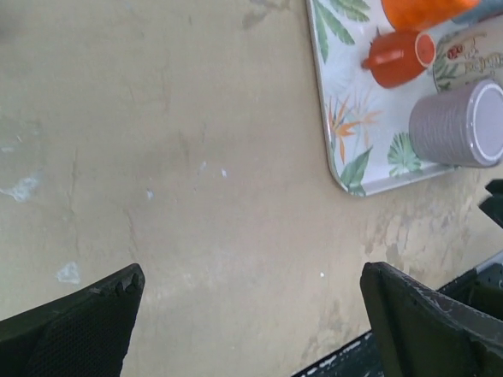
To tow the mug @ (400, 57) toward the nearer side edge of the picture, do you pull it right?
yes
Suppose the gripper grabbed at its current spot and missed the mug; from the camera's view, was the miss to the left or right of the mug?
left
